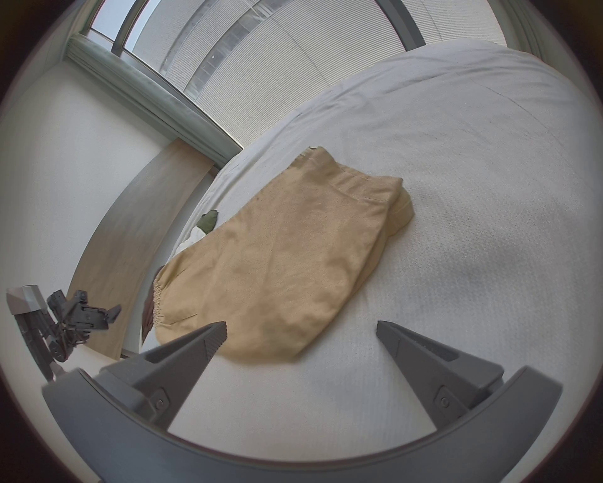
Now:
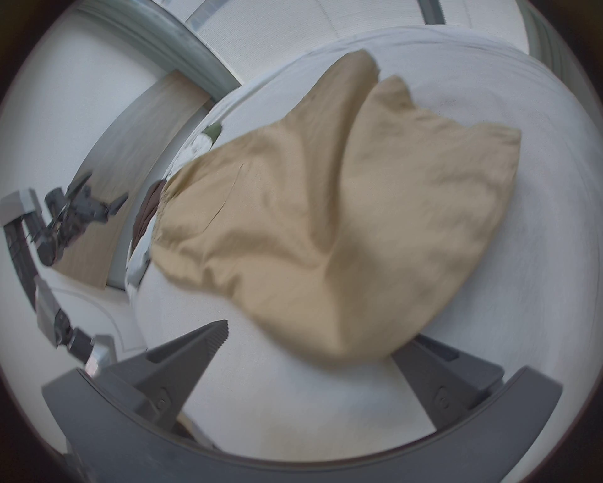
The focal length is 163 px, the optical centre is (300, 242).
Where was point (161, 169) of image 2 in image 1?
[170, 243]
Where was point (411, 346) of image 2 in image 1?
on the gripper
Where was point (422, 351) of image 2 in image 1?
on the gripper
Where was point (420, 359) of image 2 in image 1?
on the gripper
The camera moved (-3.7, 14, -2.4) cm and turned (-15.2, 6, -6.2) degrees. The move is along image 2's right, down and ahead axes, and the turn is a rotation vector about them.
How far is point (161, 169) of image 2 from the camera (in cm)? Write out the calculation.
Same point in image 1: (170, 243)
Lens distortion: too large to triangulate
Depth by eye: about 75.5 cm
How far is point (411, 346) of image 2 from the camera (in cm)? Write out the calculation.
Same point in image 1: it moves with the camera, so can't triangulate
Depth by eye: about 5.9 cm
